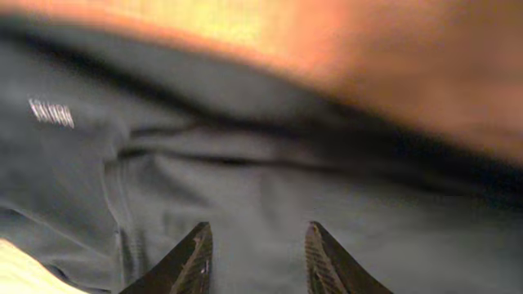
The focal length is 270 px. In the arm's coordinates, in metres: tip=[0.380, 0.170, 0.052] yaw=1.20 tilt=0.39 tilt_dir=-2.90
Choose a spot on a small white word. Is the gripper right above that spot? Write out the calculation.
Small white word: pixel (53, 113)
Spot straight below the gripper: (283, 195)
Gap right in the image ≈ -0.160 m
Gap up in the image ≈ 0.046 m
Image right, in the arm's axes = (cos(yaw), sin(yaw)) = (cos(1.20), sin(1.20)) = (0.362, 0.932)
Image up, in the arm's axes = (-sin(yaw), cos(yaw)) = (-0.932, 0.362)
Move = gap right * image right + gap up * image up = -0.160 * (0.362, 0.932) + 0.046 * (-0.932, 0.362) = (-0.101, -0.132) m
Goal = tip + move = (0.380, 0.170) + (-0.101, -0.132) = (0.279, 0.038) m
Length of the move = sqrt((-0.101)^2 + (-0.132)^2) = 0.166 m
Lined up (within 0.02 m)? 0.166 >= 0.02, so no
